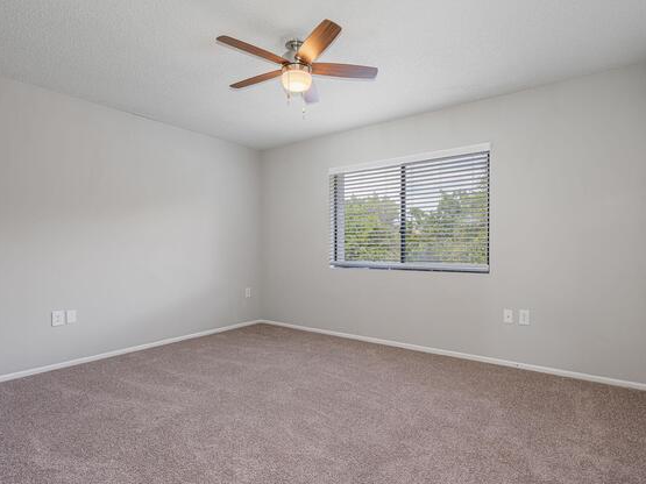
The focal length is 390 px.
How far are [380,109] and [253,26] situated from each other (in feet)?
5.43

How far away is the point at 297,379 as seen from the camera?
9.91ft

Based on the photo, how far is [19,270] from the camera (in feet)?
10.4

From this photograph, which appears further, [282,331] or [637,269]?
[282,331]

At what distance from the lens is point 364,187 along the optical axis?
432 cm

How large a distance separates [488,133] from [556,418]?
229cm

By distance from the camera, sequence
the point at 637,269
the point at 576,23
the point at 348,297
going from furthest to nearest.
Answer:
the point at 348,297 > the point at 637,269 > the point at 576,23

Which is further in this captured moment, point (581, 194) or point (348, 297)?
point (348, 297)

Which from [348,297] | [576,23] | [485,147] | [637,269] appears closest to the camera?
[576,23]

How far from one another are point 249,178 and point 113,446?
11.8 feet

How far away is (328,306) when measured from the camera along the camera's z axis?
4508 mm

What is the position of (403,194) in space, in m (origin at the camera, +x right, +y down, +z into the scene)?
(0.84, -0.49, 4.03)

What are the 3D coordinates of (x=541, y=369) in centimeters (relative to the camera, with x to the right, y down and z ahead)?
(176, 102, 307)

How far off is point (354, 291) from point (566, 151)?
239 centimetres

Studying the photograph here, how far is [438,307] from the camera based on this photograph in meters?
3.67

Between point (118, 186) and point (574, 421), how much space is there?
4.08 meters

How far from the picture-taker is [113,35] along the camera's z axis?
249 centimetres

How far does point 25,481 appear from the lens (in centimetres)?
177

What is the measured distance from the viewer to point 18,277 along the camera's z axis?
3.17 m

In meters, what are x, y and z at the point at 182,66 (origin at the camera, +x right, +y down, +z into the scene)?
(-1.02, -1.28, 2.89)

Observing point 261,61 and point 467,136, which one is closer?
point 261,61

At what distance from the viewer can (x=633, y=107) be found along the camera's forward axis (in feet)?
8.86

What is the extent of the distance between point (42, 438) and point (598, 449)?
114 inches
